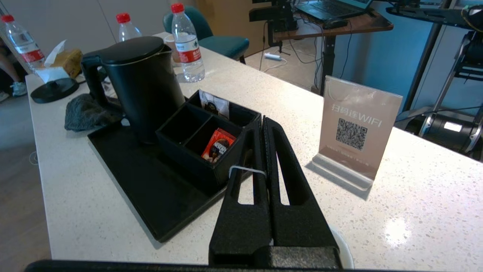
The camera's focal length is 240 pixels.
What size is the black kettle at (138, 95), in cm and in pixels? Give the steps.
Physical size ≈ 21.4 cm
Endpoints: (121, 42), (154, 143)
Size in the image = √((154 − 121)² + (143 − 42)²) = 106 px
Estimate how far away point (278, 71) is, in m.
2.453
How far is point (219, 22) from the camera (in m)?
2.482
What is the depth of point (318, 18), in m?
1.141
